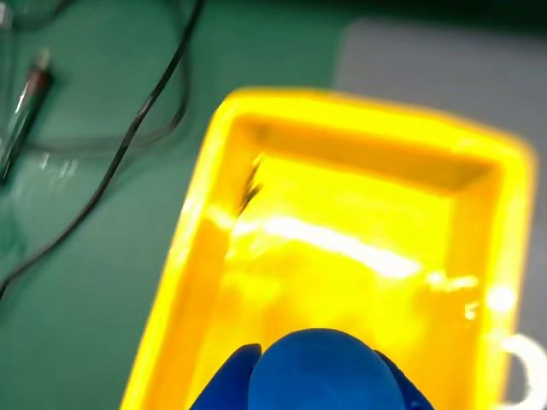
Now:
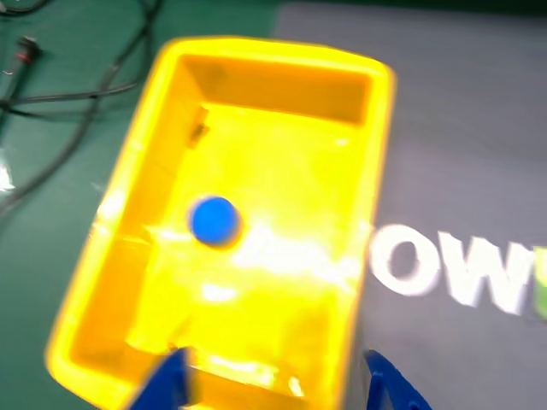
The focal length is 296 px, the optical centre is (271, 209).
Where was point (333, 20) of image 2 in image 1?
[419, 44]
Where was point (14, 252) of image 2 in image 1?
[29, 326]
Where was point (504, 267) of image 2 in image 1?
out of view
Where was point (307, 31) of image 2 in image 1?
[385, 57]
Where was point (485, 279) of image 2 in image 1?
out of view
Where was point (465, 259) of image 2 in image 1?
out of view
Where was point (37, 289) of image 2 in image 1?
[59, 373]
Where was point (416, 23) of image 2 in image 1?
[527, 54]
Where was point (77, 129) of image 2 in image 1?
[97, 176]
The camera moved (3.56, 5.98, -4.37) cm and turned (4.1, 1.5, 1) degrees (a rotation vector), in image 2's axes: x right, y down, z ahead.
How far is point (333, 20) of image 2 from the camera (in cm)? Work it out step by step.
In image 1: (419, 44)
Lens distortion: small
With the camera's turn undone = (419, 44) rotated by (-4.1, -1.5, -1) degrees = (402, 70)
Disparity in x = 402 - 333 = 69 px
Pixels from centre = 402 - 271 = 131 px
Depth = (focal length * move right - pixels from centre * move ahead) / disparity = (296 * 3.56 - 131 * (-4.37)) / 69 = (1053.76 - (-572.47)) / 69 = 1626.23 / 69 = 23.6 cm
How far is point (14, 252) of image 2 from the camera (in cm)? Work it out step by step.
In image 1: (29, 326)
Lens distortion: small
With the camera's turn undone = (29, 326) rotated by (-4.1, -1.5, -1) degrees = (10, 359)
Disparity in y = 359 - 252 = 107 px
Pixels from centre = 359 - 209 = 150 px
Depth = (focal length * move down - pixels from centre * move ahead) / disparity = (296 * 5.98 - 150 * (-4.37)) / 107 = (1770.08 - (-655.5)) / 107 = 2425.58 / 107 = 22.7 cm
